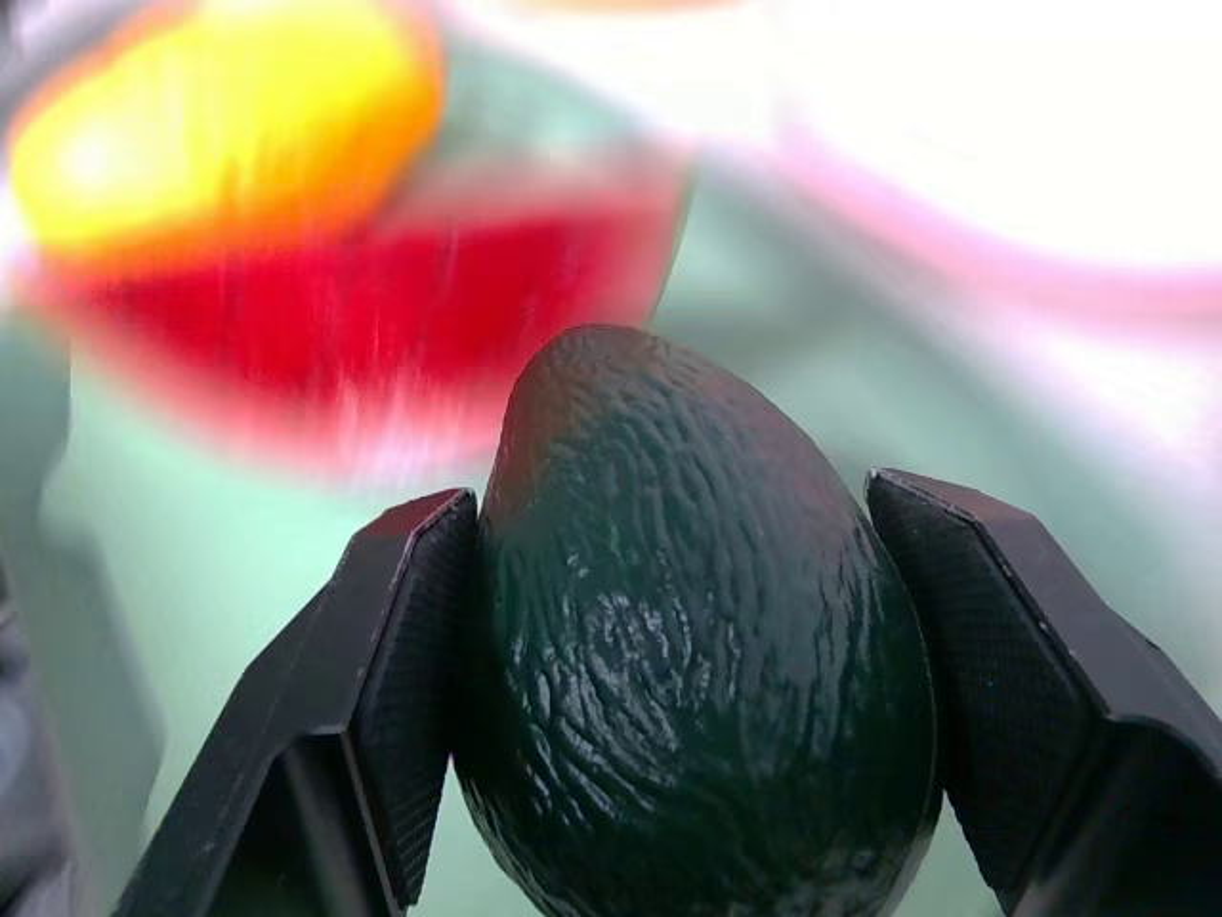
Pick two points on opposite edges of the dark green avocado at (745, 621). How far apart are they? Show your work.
True size ≈ 4.4 cm
Edge pixels: (468, 621), (917, 621)
Size in pixels = 917 − 468 = 449 px
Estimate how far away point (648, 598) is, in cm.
6.5
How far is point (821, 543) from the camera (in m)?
0.071
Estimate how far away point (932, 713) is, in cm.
7.0
